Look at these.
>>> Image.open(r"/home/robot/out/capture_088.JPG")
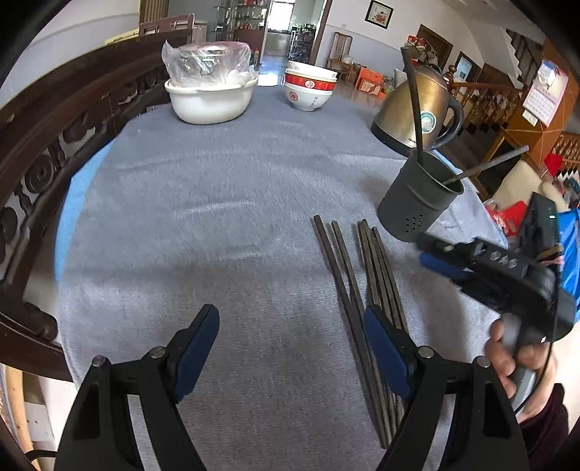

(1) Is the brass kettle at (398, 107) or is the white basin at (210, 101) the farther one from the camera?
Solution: the brass kettle
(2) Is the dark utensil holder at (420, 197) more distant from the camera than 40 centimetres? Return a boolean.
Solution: false
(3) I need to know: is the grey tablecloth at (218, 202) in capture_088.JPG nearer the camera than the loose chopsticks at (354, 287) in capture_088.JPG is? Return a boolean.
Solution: false
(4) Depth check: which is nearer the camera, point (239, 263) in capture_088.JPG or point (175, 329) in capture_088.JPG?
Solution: point (175, 329) in capture_088.JPG
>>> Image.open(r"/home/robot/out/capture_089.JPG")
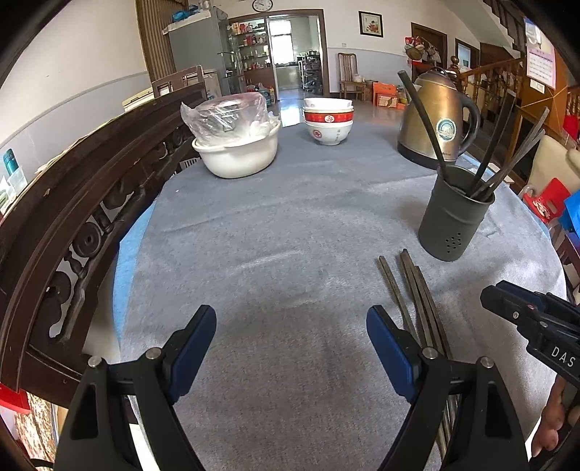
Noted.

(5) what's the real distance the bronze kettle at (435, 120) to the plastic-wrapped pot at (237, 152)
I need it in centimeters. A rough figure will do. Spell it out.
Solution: forty centimetres
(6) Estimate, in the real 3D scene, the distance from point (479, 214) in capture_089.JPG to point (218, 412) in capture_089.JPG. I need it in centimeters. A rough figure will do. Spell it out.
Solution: thirty-three centimetres
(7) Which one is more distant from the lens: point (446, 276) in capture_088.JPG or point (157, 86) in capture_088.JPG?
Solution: point (157, 86) in capture_088.JPG
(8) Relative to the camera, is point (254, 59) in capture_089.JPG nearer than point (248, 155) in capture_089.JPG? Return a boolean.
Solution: false
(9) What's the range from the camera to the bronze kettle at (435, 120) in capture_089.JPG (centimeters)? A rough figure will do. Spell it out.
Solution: thirty-three centimetres
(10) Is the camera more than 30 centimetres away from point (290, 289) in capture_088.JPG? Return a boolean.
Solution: false
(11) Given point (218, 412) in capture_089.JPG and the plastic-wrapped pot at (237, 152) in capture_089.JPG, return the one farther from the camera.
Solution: the plastic-wrapped pot at (237, 152) in capture_089.JPG
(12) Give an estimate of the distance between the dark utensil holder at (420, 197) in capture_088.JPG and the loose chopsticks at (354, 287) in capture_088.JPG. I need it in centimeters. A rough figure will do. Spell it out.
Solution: thirteen centimetres
